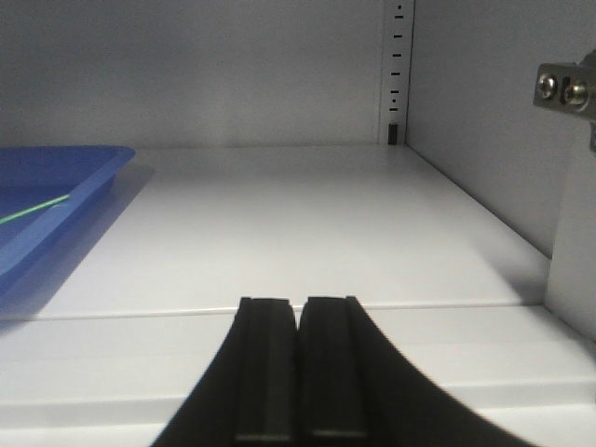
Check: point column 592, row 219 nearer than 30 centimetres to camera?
Yes

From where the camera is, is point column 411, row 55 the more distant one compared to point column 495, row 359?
Yes

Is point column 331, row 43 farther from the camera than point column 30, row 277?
Yes

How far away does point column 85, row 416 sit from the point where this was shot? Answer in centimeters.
15.7 centimetres

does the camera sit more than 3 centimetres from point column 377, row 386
Yes

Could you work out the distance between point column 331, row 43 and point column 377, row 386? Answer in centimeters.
49.2 centimetres

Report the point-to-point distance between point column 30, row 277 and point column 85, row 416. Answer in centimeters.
12.2 centimetres

